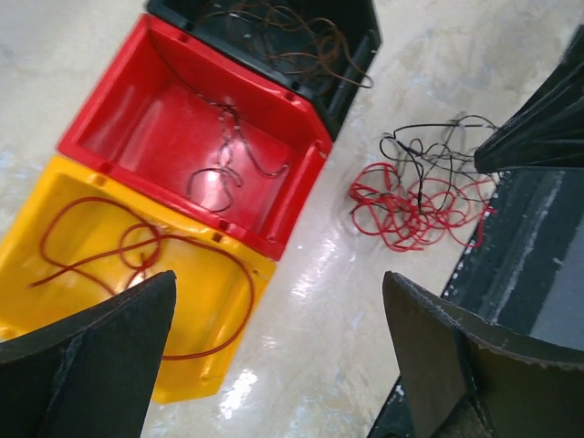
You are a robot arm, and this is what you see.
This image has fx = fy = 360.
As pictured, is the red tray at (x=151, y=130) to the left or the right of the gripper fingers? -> Left
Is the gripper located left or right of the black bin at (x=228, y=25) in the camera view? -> Right
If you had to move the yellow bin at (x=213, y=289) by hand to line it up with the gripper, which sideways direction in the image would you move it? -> Right
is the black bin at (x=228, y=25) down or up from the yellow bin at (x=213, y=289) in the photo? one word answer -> Up
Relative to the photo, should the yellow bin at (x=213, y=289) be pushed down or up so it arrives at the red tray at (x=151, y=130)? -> Up
